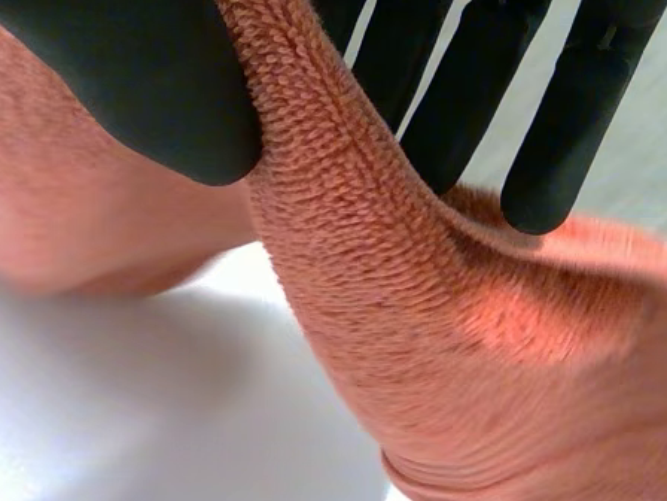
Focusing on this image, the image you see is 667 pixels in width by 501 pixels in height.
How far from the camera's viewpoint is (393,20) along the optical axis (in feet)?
0.421

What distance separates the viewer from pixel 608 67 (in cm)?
11.3

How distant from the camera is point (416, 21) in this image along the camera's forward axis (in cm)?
12.8

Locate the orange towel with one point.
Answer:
(477, 309)

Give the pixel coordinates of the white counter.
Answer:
(61,443)

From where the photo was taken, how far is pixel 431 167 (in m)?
0.132

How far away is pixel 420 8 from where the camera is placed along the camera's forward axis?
5.01 inches

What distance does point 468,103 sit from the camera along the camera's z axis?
0.419 feet

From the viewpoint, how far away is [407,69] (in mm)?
132
